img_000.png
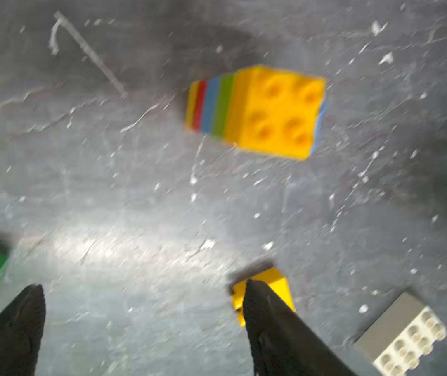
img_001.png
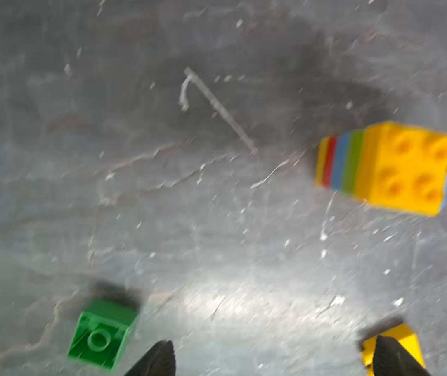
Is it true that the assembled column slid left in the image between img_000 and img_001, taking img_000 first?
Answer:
no
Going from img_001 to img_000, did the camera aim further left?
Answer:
no
